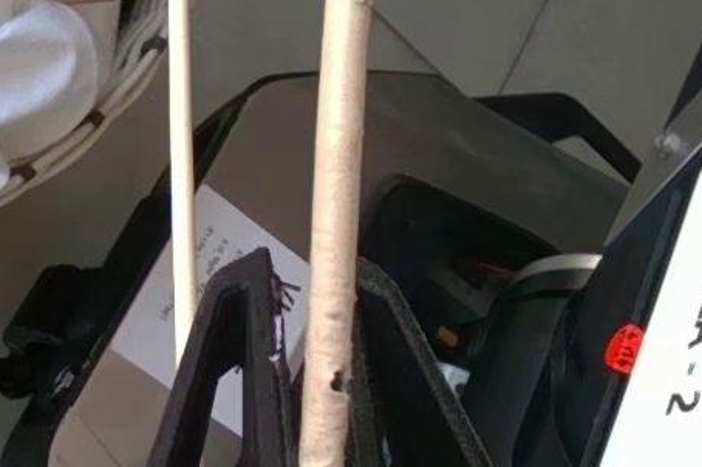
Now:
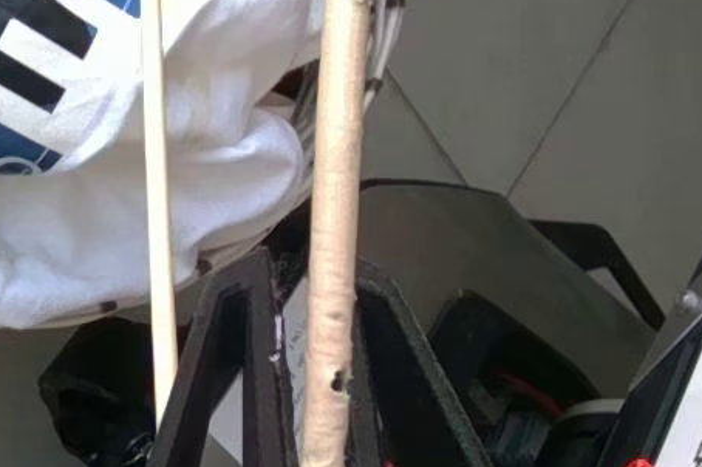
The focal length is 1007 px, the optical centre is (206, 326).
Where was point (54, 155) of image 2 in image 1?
out of view
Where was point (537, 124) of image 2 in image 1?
[525, 11]
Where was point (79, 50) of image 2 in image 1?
out of view
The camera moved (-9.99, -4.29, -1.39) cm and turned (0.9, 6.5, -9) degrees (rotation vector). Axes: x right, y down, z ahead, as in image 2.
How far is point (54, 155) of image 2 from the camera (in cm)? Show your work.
Match in image 1: out of view, so can't triangulate
Depth by eye ≈ 28.3 cm
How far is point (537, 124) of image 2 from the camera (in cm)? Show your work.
Match in image 1: (525, 11)
Lens distortion: small
Corrected for the turn = (525, 11) rotated by (-0.9, -6.5, 9) degrees = (444, 81)
Disparity in x = 444 - 537 = -93 px
Pixels from centre = 444 - 206 = 238 px
Depth = (focal length · move right - pixels from centre · move ahead) / disparity = (1007 · (-9.99) - 238 · (-1.39)) / (-93) = (-10059.93 - (-330.82)) / (-93) = -9729.11 / (-93) = 104.6 cm
